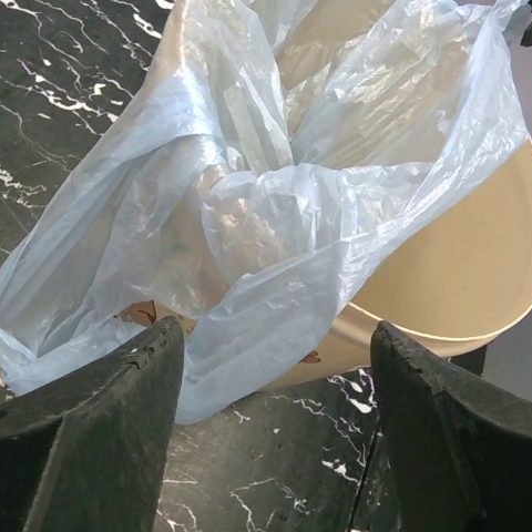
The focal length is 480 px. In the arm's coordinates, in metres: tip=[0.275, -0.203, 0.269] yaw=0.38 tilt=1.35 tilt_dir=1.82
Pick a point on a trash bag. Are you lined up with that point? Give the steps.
Trash bag: pixel (299, 69)
Going straight down, the gripper lands at: (257, 337)
Error right in the picture ≈ 0.045 m
Error up in the picture ≈ 0.188 m
Picture right, in the arm's axes = (cos(yaw), sin(yaw)) = (cos(0.38), sin(0.38)) = (0.929, 0.371)
Picture up, in the arm's axes = (-sin(yaw), cos(yaw)) = (-0.371, 0.929)
Move = error right * picture right + error up * picture up = 0.045 * (0.929, 0.371) + 0.188 * (-0.371, 0.929) = (-0.028, 0.191) m
Goal = tip + move = (0.275, -0.203) + (-0.028, 0.191) = (0.247, -0.012) m
Distance to move = sqrt((-0.028)^2 + 0.191^2) = 0.193 m
Lined up (within 0.02 m)? 0.193 >= 0.02, so no
